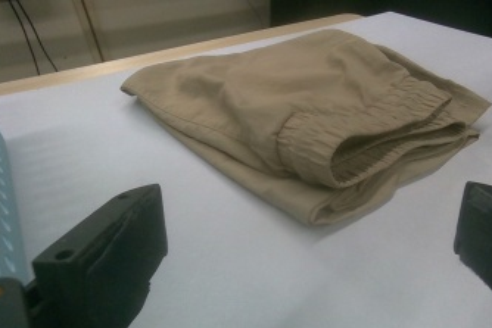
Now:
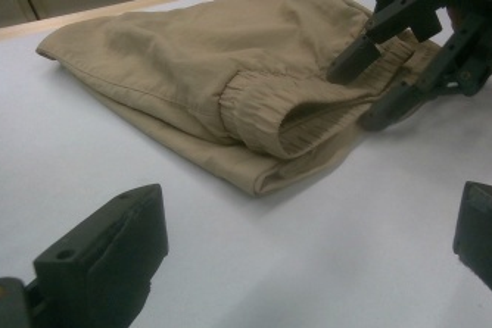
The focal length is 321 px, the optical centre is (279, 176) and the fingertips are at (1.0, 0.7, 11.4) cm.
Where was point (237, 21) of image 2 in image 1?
[290, 67]
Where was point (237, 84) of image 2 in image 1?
[292, 124]
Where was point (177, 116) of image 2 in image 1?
[240, 151]
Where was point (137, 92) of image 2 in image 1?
[207, 128]
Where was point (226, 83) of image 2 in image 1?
[282, 123]
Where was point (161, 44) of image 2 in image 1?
[228, 91]
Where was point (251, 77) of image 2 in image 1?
[304, 117]
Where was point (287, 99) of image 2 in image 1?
[337, 134]
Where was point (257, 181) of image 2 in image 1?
[312, 212]
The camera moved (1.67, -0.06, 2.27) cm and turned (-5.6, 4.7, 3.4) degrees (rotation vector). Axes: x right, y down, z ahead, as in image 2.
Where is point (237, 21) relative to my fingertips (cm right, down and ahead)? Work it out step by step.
Match in image 1: (290, 67)
Lens distortion: small
Without the rotation = (290, 67) rotated by (5.6, -4.7, -3.4) degrees = (256, 31)
Disparity in x = 256 - 237 = 19 px
Pixels from centre = 256 - 279 = -23 px
Depth = (focal length * move right - pixels from centre * move ahead) / disparity = (321 * 1.67 - (-23) * 2.27) / 19 = (536.07 - (-52.21)) / 19 = 588.28 / 19 = 31.0 cm
Right of the camera ≈ -4.0 cm
Down from the camera ≈ -15.1 cm
From the fingertips = (right, down, depth) - fingertips = (-4.0, -15.1, 31.0) - (1.0, 0.7, 11.4) = (-5.0, -15.8, 19.6) cm
Is that point where the fingertips would close? no
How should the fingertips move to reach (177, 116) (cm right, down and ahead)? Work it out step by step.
Match in image 1: (240, 151)
Lens distortion: small
Without the rotation = (240, 151) rotated by (5.6, -4.7, -3.4) degrees = (210, 122)
Disparity in x = 210 - 177 = 33 px
Pixels from centre = 210 - 279 = -69 px
Depth = (focal length * move right - pixels from centre * move ahead) / disparity = (321 * 1.67 - (-69) * 2.27) / 33 = (536.07 - (-156.63)) / 33 = 692.7 / 33 = 21.0 cm
Right of the camera = (x - centre x) * depth / focal length = (177 - 279) * 21.0 / 321 = -6.7 cm
Down from the camera = (y - centre y) * depth / focal length = (116 - 176) * 21.0 / 321 = -3.9 cm
From the fingertips = (right, down, depth) - fingertips = (-6.7, -3.9, 21.0) - (1.0, 0.7, 11.4) = (-7.7, -4.6, 9.6) cm
Is that point where the fingertips would close? no
